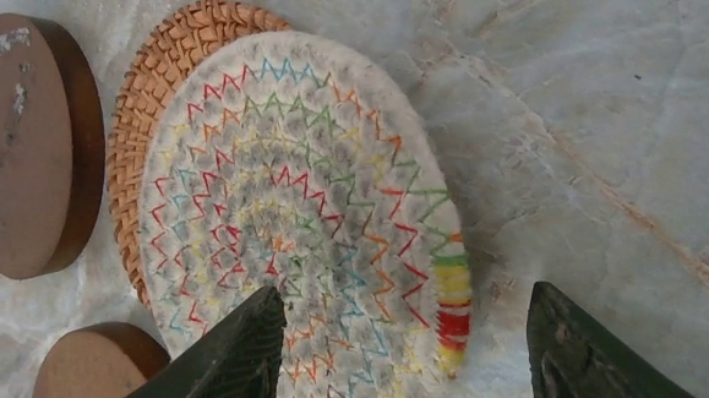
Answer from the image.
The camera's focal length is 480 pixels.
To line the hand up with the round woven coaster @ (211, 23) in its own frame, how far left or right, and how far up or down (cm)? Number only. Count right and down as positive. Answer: (-5.6, -4.2)
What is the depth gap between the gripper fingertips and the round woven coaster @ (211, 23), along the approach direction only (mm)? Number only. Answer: 65
